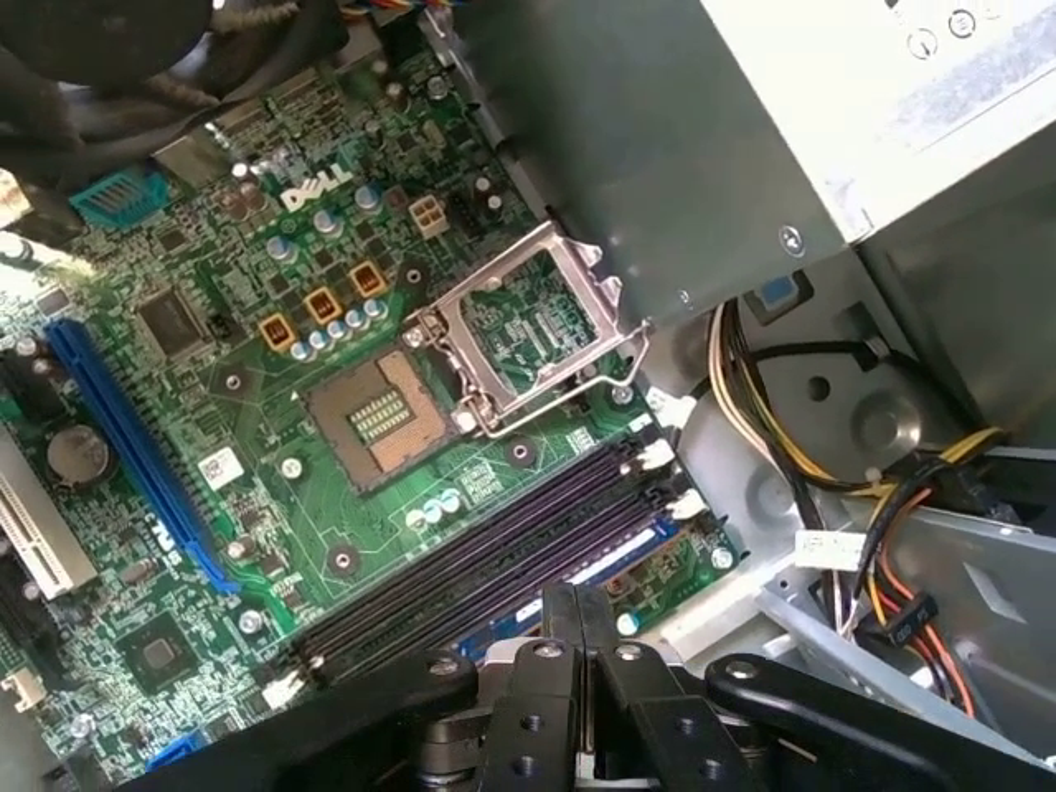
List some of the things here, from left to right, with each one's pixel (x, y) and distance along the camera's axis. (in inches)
- blue RAM module: [70, 340], 8.6 in
- black cooling fan: [89, 89], 6.2 in
- blue RAM module: [183, 746], 8.9 in
- green computer motherboard: [253, 324], 9.2 in
- blue RAM module: [657, 532], 8.6 in

